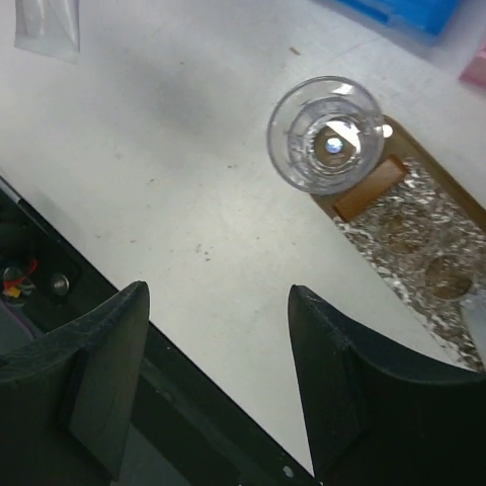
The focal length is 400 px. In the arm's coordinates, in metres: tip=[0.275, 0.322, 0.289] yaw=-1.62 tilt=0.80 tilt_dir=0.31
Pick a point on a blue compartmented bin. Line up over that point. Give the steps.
Blue compartmented bin: pixel (425, 15)
Where the gripper would land: (314, 225)
Offset right in the picture ≈ 0.087 m
Offset up in the picture ≈ 0.170 m
Picture right, in the arm's axes = (cos(yaw), sin(yaw)) = (cos(-1.62), sin(-1.62)) = (-0.049, -0.999)
Picture up, in the arm's axes = (-sin(yaw), cos(yaw)) = (0.999, -0.049)
Move = offset right * picture right + offset up * picture up = 0.087 * (-0.049, -0.999) + 0.170 * (0.999, -0.049) = (0.166, -0.095) m
Target = tip + move = (0.275, 0.322) + (0.166, -0.095) = (0.441, 0.227) m
Length of the move = sqrt(0.166^2 + (-0.095)^2) = 0.191 m
Lined up before moving (within 0.02 m)? 0.191 >= 0.02, so no
